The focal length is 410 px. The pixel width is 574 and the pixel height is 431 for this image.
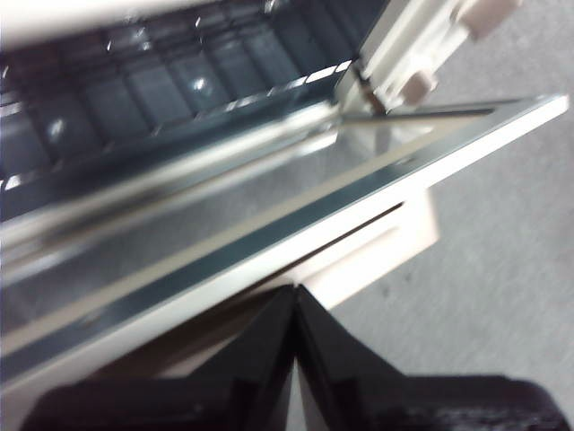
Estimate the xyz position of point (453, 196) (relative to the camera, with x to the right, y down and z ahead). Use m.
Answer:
(0.140, -0.017, 0.358)

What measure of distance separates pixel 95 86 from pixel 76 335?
0.172 metres

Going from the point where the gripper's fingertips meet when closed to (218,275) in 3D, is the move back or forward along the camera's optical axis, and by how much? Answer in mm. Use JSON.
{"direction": "back", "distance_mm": 18}

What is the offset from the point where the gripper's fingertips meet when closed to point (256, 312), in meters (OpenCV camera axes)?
(-0.013, 0.002, 0.011)

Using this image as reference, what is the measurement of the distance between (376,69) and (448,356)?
0.217 metres

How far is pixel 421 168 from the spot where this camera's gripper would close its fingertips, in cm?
5.9

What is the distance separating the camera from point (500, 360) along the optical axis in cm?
32.1

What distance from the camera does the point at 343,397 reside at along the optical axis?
62 millimetres

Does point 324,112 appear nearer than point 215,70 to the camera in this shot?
No

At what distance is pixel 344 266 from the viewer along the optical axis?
15.2 cm

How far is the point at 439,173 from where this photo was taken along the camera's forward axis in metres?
0.129

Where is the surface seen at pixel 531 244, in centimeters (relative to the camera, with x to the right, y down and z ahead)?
(21.0, 2.5, 36.2)

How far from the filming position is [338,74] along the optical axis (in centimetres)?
27.9

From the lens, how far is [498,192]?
1.217ft

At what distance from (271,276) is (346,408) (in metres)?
0.076

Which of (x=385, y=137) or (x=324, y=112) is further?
(x=324, y=112)

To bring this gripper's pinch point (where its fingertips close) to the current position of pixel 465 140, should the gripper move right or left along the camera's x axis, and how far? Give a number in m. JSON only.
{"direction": "right", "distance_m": 0.055}

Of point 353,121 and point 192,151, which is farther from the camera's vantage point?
point 353,121

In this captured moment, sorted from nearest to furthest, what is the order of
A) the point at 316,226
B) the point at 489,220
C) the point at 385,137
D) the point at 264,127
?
the point at 316,226, the point at 385,137, the point at 264,127, the point at 489,220

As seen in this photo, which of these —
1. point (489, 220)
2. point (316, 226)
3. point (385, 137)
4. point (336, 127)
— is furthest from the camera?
point (489, 220)

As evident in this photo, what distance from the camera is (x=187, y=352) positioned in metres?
0.128

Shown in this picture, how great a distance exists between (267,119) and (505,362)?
0.261 metres

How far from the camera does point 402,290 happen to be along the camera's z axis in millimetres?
318

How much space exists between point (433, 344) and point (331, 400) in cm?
26.6

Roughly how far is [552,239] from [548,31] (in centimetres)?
24.9

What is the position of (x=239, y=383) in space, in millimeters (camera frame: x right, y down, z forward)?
(-8, 25, 61)

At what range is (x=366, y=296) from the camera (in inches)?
12.18
